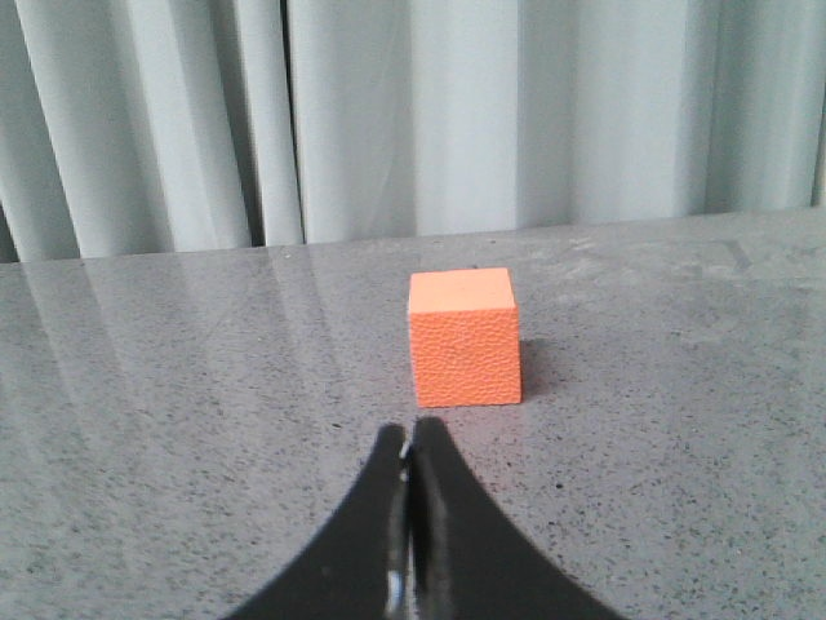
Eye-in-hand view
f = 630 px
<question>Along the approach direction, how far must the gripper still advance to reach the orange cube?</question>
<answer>0.217 m</answer>
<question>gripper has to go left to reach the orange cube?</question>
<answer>no</answer>
